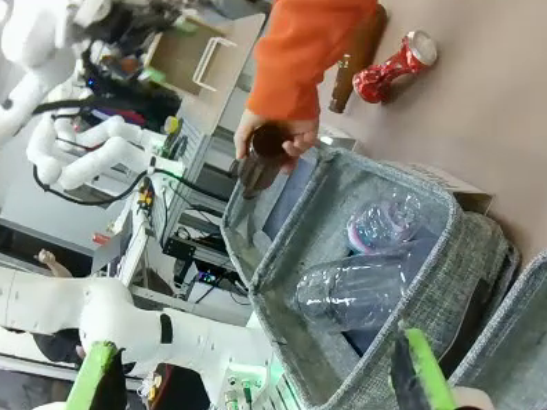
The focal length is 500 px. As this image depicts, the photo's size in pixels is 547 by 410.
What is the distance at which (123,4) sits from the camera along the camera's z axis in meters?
0.744

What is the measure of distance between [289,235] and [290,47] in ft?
0.815

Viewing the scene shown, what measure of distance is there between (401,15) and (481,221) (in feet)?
1.527

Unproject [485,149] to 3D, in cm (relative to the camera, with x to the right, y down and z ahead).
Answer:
(22.5, -5.9, 49.8)

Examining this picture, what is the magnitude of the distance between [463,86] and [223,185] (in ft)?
5.654

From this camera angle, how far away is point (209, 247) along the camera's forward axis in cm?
242.9

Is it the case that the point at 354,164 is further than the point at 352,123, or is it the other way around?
the point at 352,123

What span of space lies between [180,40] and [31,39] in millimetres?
1763

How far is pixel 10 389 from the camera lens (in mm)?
3763

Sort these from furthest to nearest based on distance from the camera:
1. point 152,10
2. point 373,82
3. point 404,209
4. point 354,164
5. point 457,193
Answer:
point 152,10, point 373,82, point 354,164, point 404,209, point 457,193

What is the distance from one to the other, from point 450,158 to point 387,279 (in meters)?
0.161

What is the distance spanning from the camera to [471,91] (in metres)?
0.545

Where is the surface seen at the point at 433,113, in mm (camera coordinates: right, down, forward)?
(200, -114, 601)

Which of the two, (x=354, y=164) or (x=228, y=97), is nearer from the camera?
(x=354, y=164)

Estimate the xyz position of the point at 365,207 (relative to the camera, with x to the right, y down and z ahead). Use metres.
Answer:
(0.107, 0.003, 0.576)

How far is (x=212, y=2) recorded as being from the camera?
447.6 cm

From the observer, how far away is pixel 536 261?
296 millimetres

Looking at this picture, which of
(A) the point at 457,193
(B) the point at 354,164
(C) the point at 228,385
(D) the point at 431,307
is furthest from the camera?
(C) the point at 228,385

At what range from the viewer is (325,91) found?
917 millimetres

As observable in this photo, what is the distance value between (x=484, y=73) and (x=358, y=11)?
0.163 metres

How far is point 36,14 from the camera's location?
28.44 inches

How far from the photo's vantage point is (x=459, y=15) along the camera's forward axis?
60.8 centimetres

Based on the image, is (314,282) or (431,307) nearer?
(431,307)
